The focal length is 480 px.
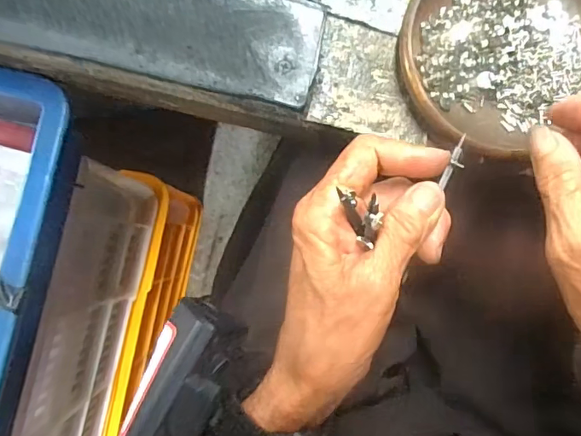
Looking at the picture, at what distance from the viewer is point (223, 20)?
248mm

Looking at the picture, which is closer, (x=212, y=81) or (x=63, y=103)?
(x=212, y=81)

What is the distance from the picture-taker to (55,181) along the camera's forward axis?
0.30m

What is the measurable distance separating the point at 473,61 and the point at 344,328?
0.16 metres

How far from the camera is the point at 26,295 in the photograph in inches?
11.74

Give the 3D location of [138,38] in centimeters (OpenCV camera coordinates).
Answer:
(-7.3, -8.9, 24.6)

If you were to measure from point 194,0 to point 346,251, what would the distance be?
0.491 ft

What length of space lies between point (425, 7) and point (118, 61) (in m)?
0.16

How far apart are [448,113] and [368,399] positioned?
0.20 metres

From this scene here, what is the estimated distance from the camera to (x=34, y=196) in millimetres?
290

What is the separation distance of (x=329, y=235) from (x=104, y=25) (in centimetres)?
15.5

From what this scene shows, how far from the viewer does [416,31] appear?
0.25 metres

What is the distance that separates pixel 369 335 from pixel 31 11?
0.22m

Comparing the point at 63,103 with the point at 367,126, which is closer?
the point at 367,126

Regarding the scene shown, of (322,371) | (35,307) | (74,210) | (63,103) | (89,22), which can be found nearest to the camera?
(322,371)

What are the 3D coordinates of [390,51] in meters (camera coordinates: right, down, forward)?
(0.057, -0.093, 0.261)

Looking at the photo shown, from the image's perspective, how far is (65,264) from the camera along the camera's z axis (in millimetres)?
410

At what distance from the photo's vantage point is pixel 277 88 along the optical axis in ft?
0.81

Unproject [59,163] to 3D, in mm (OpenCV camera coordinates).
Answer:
(-135, -33, 301)

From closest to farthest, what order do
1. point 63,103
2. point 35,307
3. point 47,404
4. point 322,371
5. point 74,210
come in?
point 322,371, point 63,103, point 35,307, point 74,210, point 47,404

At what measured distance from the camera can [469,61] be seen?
0.810 feet

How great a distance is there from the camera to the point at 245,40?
0.25 meters

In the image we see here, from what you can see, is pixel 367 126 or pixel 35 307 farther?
pixel 35 307
